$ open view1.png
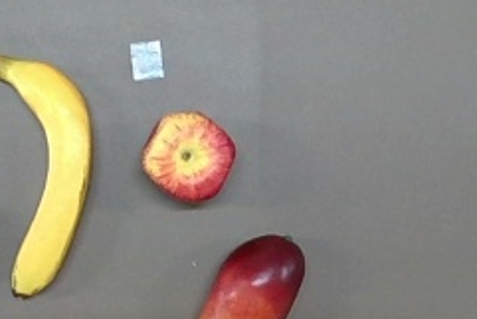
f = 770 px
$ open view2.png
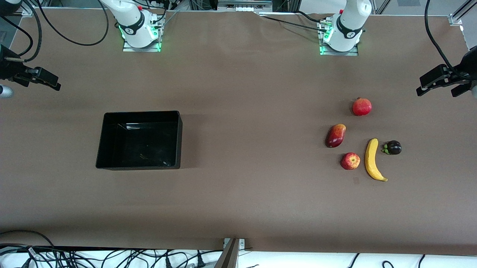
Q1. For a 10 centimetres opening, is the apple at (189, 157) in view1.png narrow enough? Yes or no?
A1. Yes.

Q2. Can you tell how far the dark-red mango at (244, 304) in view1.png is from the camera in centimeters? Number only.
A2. 58.2

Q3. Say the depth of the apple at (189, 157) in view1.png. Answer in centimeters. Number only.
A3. 56.4

